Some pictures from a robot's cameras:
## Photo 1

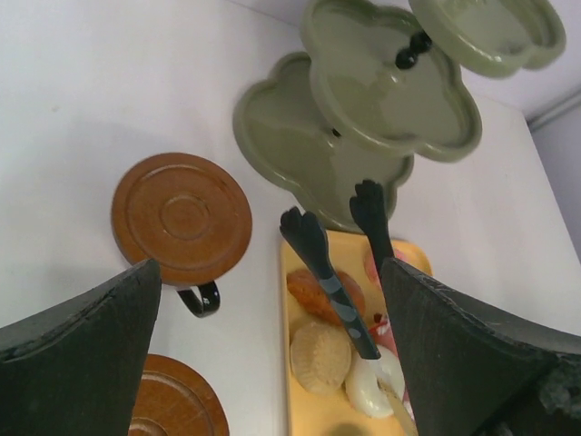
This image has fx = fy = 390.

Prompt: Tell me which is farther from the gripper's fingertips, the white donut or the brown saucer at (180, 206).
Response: The white donut.

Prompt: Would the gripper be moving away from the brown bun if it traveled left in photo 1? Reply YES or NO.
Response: YES.

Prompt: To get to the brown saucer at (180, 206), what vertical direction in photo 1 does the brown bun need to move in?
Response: Up.

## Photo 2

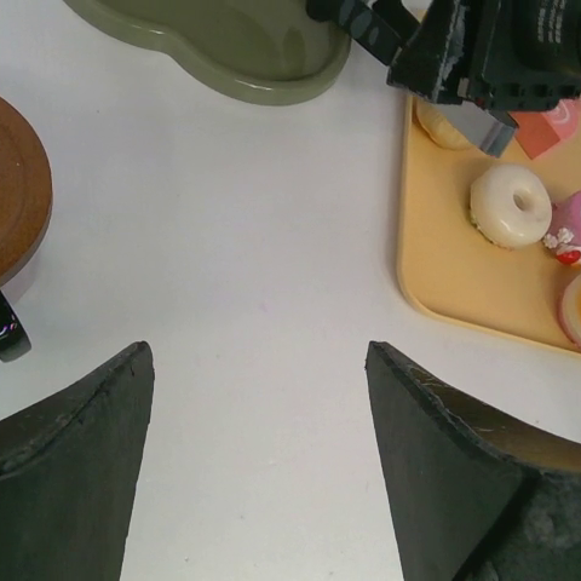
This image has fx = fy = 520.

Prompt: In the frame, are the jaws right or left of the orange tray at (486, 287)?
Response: Left.

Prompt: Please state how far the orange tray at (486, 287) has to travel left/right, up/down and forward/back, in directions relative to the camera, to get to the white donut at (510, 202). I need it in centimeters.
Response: Right: 1.8 centimeters / up: 6.6 centimeters / back: 0.4 centimeters.

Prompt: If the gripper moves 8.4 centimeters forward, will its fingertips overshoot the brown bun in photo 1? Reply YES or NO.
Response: NO.

